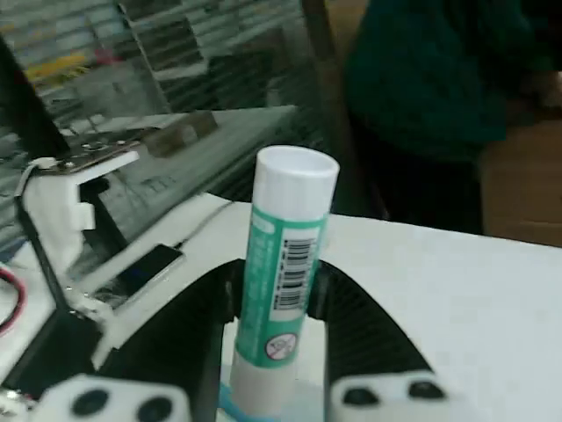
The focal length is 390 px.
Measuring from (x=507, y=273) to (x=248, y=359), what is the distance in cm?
37.5

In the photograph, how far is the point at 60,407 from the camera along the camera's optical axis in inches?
2.77

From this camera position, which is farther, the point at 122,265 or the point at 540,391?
the point at 122,265

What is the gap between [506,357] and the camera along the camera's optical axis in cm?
34.4

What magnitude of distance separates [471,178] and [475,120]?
156mm

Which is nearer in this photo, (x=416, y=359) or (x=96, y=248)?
(x=416, y=359)

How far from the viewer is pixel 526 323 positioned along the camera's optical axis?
0.365m

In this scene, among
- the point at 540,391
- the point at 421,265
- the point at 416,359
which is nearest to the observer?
the point at 416,359

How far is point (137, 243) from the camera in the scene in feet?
2.276

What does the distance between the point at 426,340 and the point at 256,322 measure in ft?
0.987

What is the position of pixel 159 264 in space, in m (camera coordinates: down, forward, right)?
(0.082, 0.618, -0.204)

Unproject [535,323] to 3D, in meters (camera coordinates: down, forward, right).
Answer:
(0.102, 0.364, 0.224)

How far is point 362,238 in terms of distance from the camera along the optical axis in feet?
1.752

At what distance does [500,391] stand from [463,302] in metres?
0.099

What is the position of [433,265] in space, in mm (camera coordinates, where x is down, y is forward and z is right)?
(62, 459, 165)

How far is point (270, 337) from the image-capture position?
12.7 centimetres

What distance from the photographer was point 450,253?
0.467m

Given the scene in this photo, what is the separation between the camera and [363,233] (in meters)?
0.542

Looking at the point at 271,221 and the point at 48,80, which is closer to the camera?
the point at 271,221

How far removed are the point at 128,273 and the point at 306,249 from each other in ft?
1.871

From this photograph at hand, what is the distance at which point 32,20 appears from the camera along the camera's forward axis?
63.8cm

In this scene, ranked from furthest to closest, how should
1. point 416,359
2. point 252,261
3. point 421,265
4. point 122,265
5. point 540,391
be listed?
point 122,265 > point 421,265 > point 540,391 > point 252,261 > point 416,359
